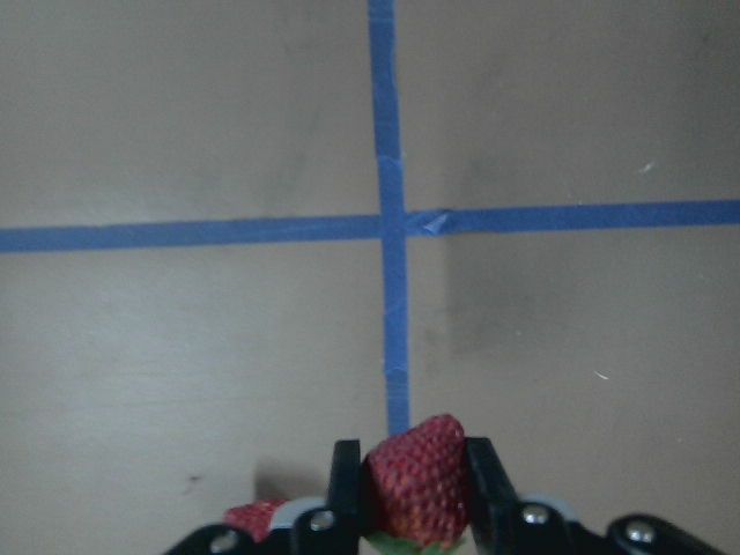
depth of the surface at [141, 29]:
7.9 inches
the surface at [445, 412] range from camera:
9.2 inches
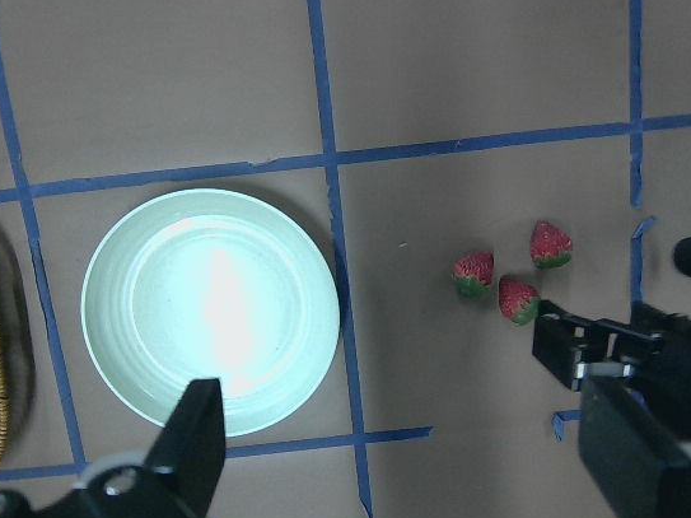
depth of the surface at [79, 474]:
20.2 inches
the surface at [610, 499] range from camera:
5.0 inches
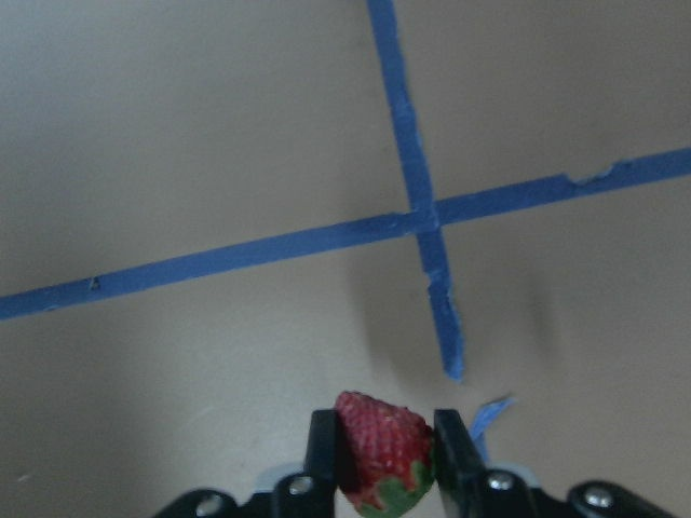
depth of the surface at [482, 269]:
7.4 inches
the surface at [565, 392] range from camera:
7.3 inches
